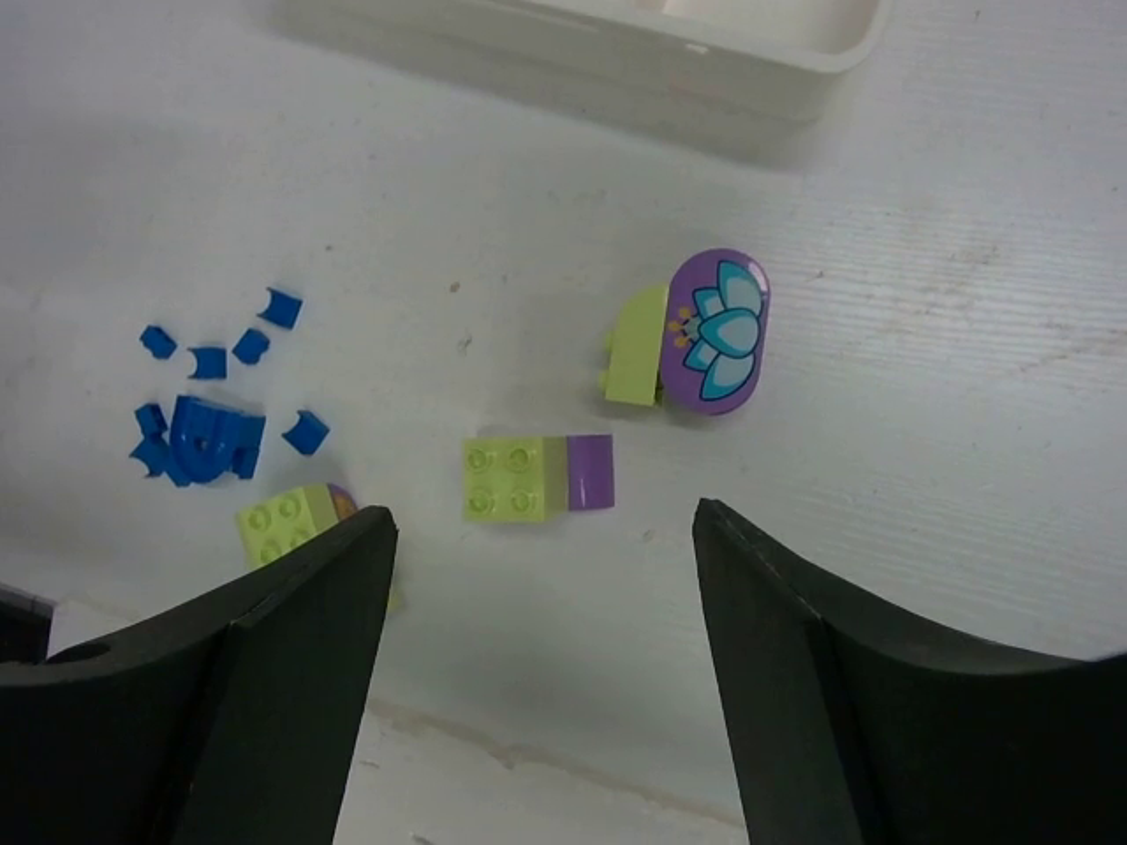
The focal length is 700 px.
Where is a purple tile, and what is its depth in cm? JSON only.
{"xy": [590, 472], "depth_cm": 29.9}
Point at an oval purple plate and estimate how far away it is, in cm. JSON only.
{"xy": [719, 330], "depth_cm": 26.4}
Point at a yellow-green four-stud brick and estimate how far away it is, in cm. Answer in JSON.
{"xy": [511, 479], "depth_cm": 25.5}
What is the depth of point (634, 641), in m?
0.302
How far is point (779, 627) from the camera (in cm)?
8.9
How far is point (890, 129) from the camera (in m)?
0.280
